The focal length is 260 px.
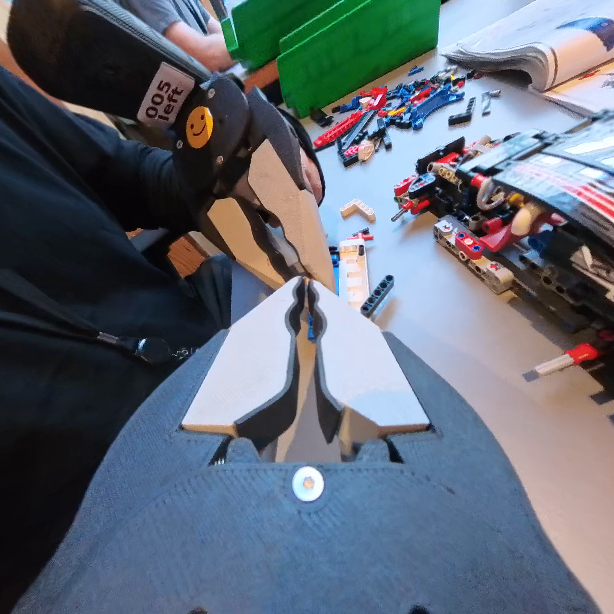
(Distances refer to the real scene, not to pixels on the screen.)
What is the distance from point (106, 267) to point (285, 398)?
29.2 cm

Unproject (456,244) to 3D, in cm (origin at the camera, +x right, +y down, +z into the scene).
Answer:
(10.8, -4.5, 18.6)

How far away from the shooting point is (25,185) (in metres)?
0.229

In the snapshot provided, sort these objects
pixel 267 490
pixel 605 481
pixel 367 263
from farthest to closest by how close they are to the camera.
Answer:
1. pixel 367 263
2. pixel 605 481
3. pixel 267 490

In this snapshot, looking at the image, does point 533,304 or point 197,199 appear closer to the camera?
point 533,304

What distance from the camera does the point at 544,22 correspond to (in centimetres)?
32.4

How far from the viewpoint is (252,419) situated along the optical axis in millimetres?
65

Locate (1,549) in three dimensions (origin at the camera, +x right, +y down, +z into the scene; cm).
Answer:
(-19.4, 15.4, 16.3)

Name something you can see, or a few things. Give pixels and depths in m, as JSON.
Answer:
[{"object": "green bins", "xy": [332, 50], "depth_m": 0.444}, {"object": "black beam", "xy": [377, 294], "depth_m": 0.188}]

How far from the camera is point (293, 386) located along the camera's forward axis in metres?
0.075

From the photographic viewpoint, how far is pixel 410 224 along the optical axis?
0.778 feet

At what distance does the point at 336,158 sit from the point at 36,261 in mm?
356

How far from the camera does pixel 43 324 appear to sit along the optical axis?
205mm

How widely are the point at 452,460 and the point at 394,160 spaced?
1.092ft

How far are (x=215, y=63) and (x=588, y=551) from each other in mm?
1221

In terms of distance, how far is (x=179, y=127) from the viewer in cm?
18.0

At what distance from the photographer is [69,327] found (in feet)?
0.718

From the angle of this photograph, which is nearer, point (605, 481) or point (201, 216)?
point (605, 481)
